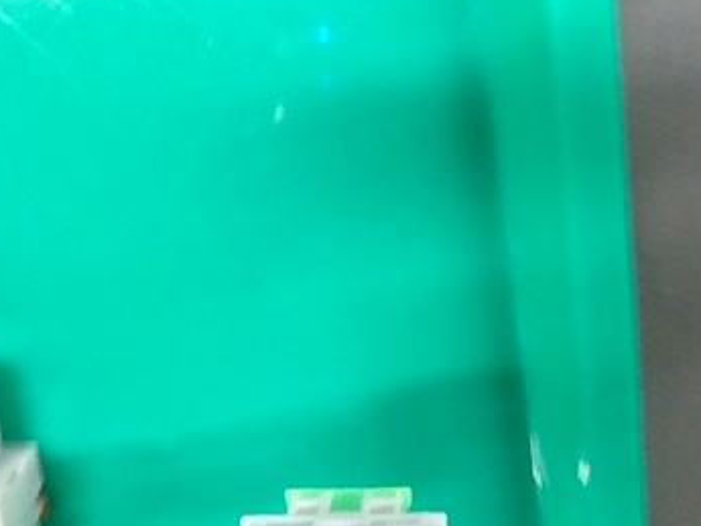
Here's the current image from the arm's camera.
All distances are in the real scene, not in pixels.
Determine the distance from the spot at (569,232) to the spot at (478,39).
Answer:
around 0.052 m
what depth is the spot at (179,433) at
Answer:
around 0.231 m
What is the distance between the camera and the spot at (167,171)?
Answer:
around 0.208 m
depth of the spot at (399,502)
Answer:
around 0.144 m
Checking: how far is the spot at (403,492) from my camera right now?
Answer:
around 0.148 m
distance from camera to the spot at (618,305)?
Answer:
around 0.188 m
